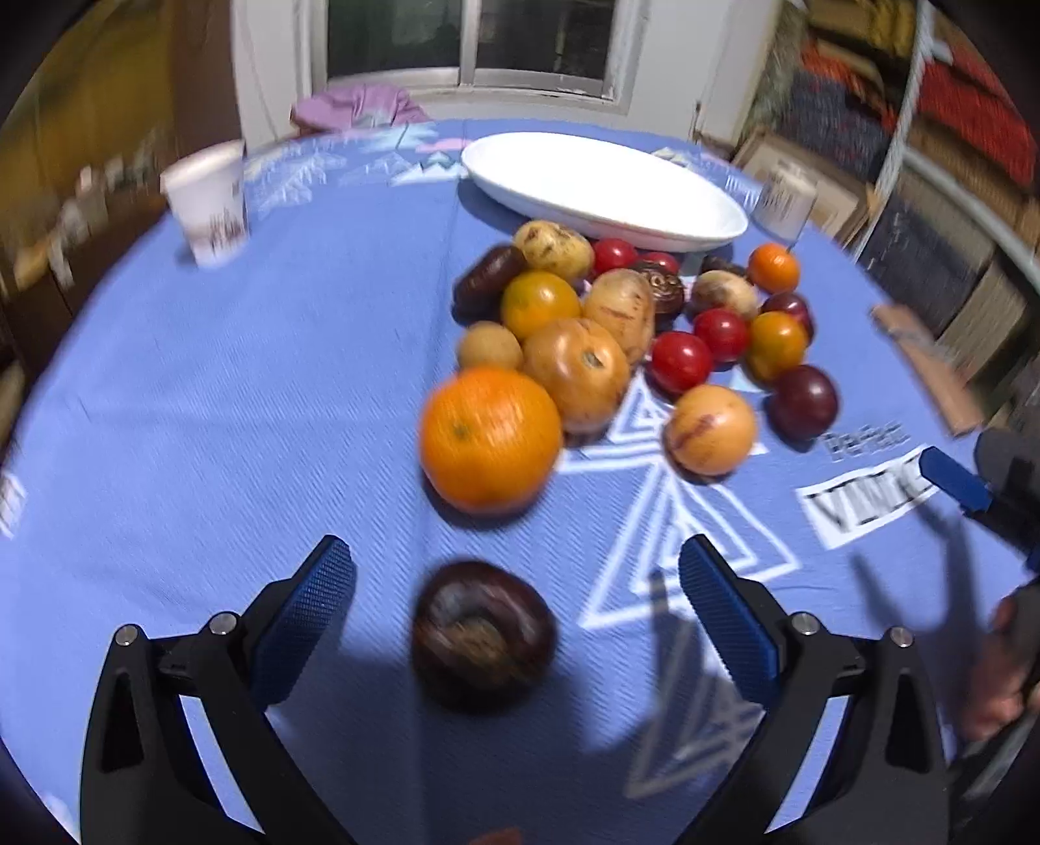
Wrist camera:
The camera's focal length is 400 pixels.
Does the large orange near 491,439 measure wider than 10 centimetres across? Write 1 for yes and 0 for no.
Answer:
0
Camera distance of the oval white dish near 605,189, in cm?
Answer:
32.8 centimetres
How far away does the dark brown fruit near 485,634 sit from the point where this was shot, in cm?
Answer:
9.6 centimetres
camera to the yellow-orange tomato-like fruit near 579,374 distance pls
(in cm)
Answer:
13.9 centimetres
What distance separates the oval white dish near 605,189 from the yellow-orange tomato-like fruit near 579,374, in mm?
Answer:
290 millimetres
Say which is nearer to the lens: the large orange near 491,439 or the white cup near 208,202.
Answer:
the large orange
